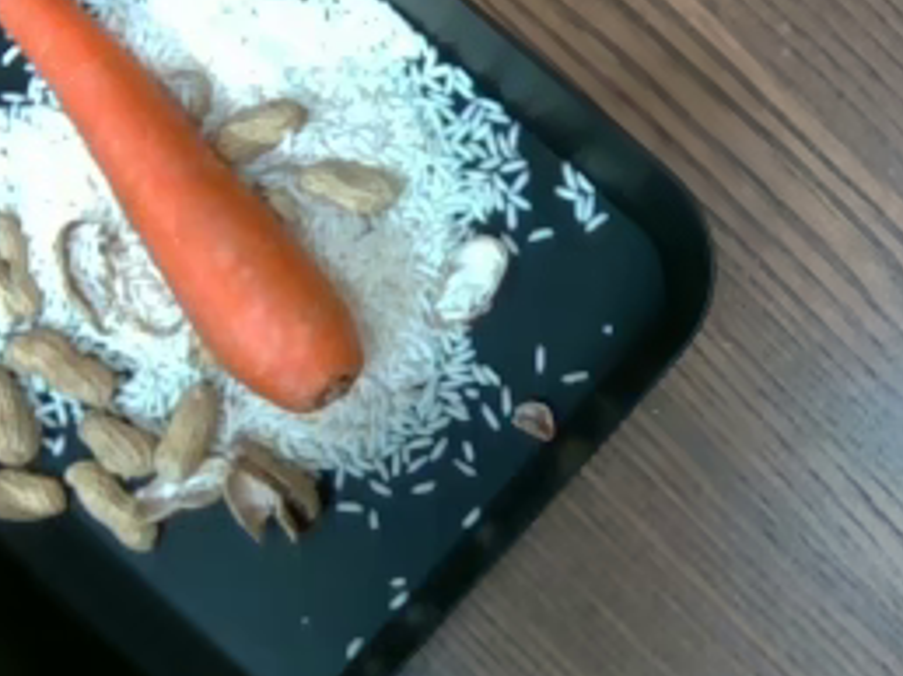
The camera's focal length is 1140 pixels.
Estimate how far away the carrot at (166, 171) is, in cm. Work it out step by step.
Actual size: about 2.4 cm
Edge pixels: (122, 208), (206, 139)
Apparent size = sqrt((206 - 122)^2 + (208 - 139)^2) = 109 px
Depth = focal length * actual size / apparent size = 1140 * 2.4 / 109 = 25.1 cm
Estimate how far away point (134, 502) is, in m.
0.28
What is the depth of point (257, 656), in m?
0.28
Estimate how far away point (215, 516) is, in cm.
28.0
